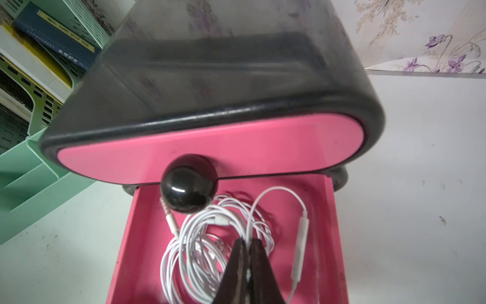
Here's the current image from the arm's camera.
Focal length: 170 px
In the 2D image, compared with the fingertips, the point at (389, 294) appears lower.
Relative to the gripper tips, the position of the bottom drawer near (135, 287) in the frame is lower.
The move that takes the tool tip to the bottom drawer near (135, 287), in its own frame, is 93 mm left, 74 mm down and 18 mm forward.
